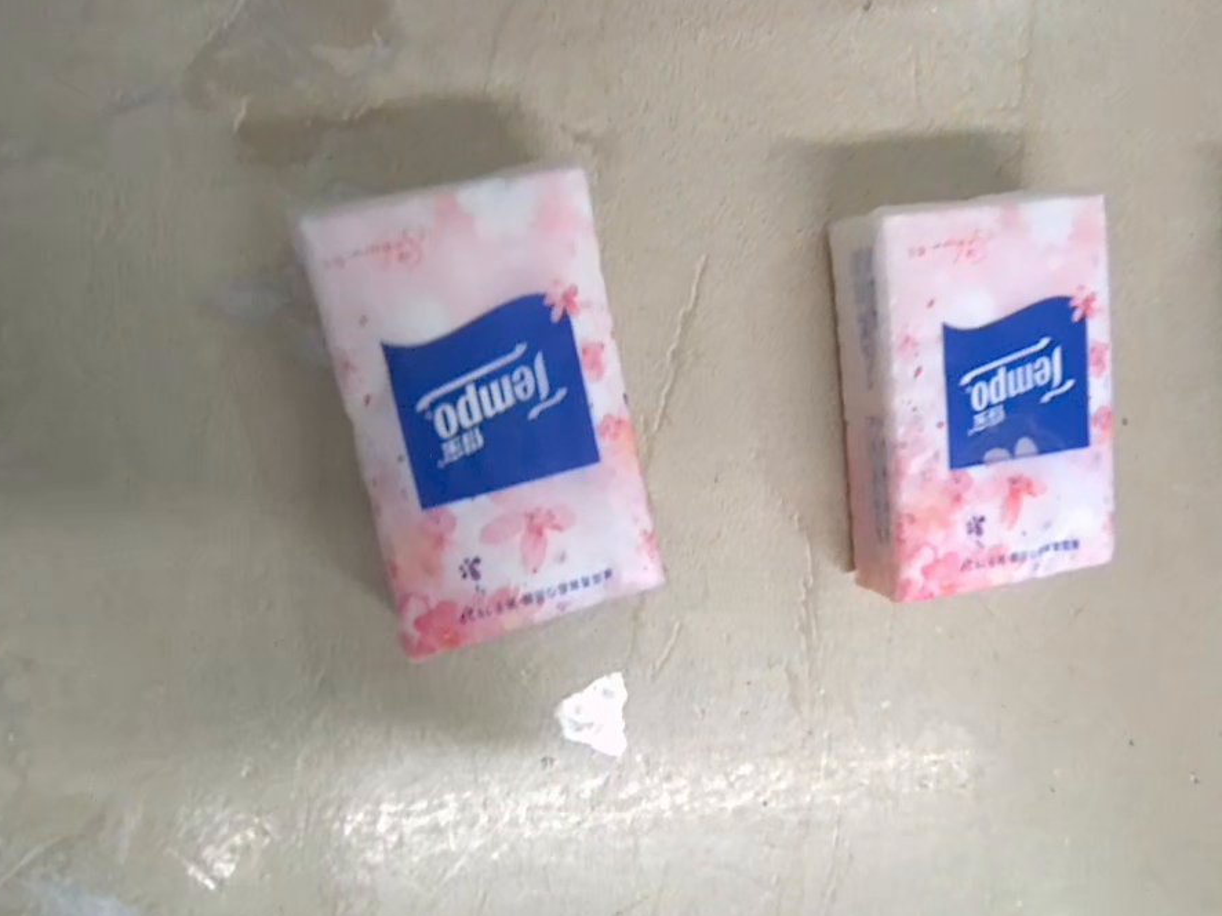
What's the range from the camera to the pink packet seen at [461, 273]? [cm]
I'd say 15.4 centimeters.
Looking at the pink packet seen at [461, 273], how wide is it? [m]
0.046 meters, roughly.
